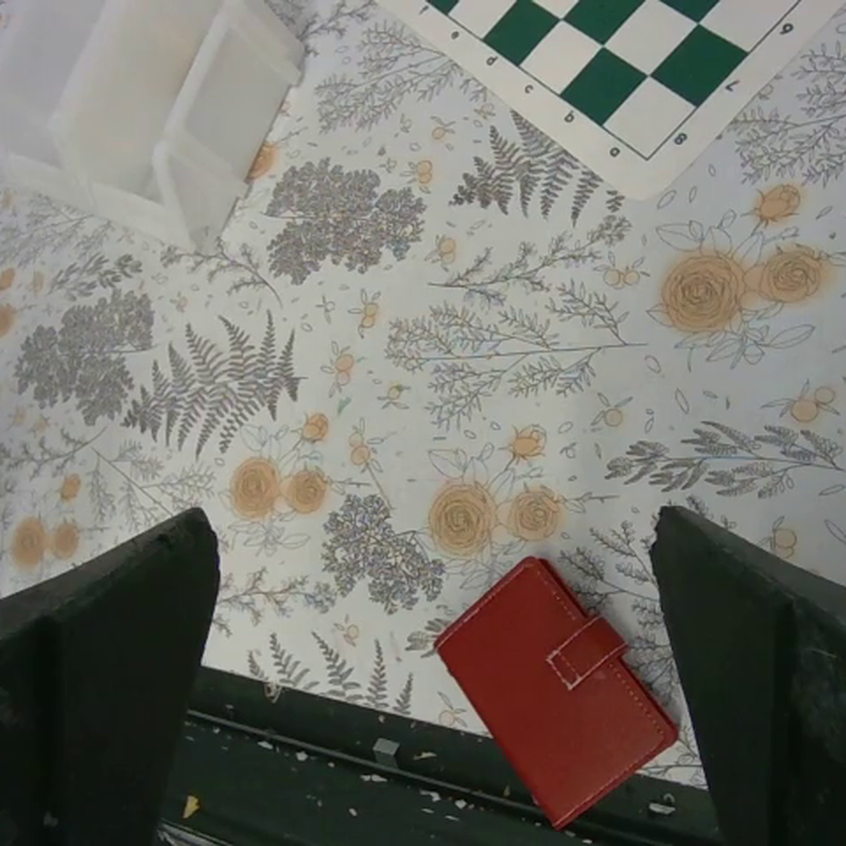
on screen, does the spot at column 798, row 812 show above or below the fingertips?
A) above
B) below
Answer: B) below
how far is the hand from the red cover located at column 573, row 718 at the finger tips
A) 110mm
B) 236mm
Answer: B) 236mm
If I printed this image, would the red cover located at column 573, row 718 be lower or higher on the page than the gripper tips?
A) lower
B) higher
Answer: A) lower
